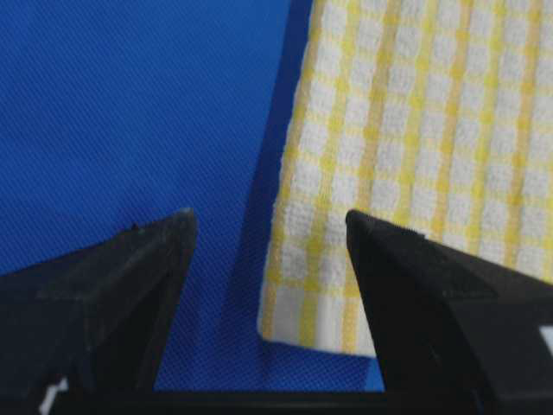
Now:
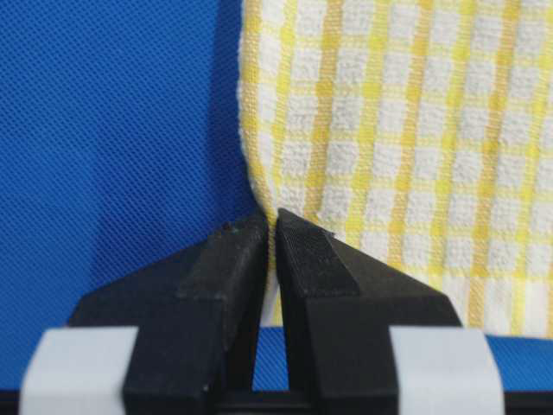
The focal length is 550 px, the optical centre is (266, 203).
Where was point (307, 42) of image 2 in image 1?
[357, 95]
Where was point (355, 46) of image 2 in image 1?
[398, 101]
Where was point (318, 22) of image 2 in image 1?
[367, 80]
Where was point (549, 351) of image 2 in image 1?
out of view
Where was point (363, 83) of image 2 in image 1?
[405, 132]
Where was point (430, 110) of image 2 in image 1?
[463, 159]
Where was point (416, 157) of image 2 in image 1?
[452, 199]
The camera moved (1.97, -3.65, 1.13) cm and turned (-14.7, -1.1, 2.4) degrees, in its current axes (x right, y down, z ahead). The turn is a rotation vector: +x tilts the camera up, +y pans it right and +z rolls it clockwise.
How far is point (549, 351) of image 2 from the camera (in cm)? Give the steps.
In image 1: out of view, so can't triangulate
Depth by eye: about 18.4 cm
